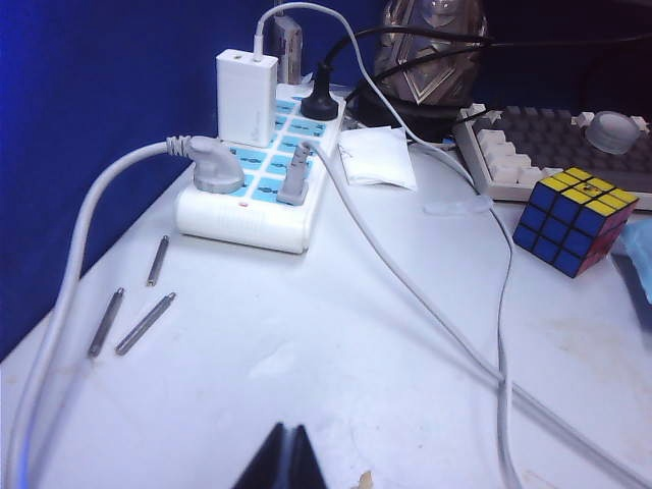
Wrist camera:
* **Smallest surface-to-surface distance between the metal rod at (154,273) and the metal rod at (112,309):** 15 mm
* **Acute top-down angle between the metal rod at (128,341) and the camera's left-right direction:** 70°
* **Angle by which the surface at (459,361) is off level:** 0°
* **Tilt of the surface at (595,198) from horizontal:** 2°
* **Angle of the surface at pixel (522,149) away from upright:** 83°
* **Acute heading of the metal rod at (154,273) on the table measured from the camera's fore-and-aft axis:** 8°
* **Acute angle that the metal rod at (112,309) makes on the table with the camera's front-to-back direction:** 7°
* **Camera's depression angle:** 37°
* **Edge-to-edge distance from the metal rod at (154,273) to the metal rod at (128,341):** 16 mm
